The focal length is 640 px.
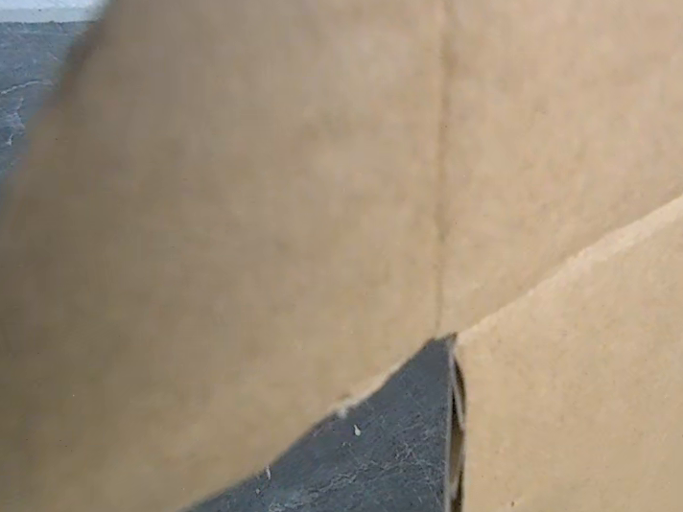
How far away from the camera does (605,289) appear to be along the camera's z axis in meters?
0.086

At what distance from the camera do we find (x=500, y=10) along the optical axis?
0.050 m

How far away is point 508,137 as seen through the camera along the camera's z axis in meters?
0.057

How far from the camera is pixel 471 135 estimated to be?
55 mm

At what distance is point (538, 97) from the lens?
0.186 feet

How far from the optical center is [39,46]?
0.387 meters

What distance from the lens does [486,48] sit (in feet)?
0.168

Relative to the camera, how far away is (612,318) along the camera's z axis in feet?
0.306
